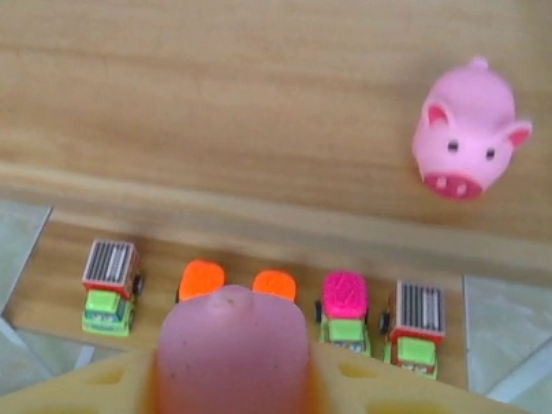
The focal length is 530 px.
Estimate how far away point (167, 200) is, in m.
0.187
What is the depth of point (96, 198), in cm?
19.0
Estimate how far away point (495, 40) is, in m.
0.228
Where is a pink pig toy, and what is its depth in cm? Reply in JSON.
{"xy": [467, 134], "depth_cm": 16.7}
